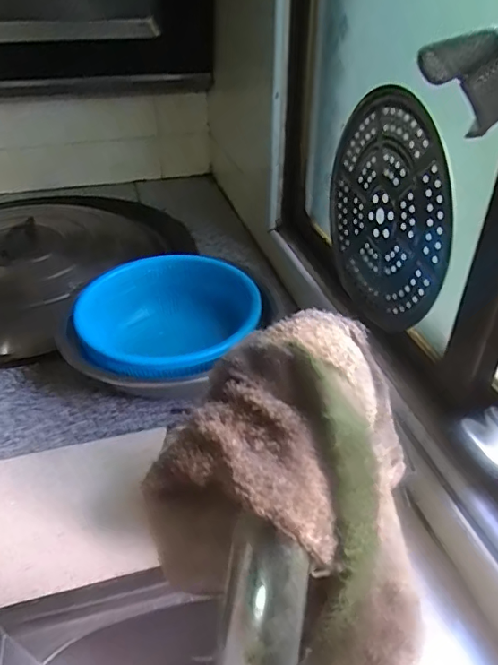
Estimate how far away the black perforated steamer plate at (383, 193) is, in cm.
60.9
